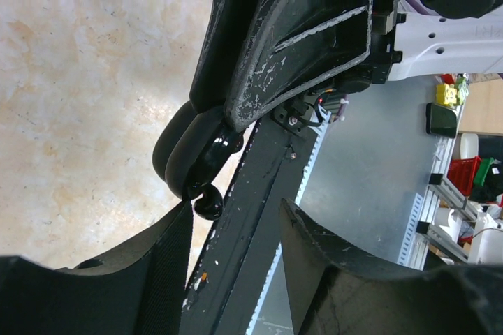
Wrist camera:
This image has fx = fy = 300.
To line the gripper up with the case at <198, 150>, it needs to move 1.6 cm left.
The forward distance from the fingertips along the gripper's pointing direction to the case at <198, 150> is 0.6 cm.
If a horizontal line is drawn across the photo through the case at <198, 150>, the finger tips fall below it.
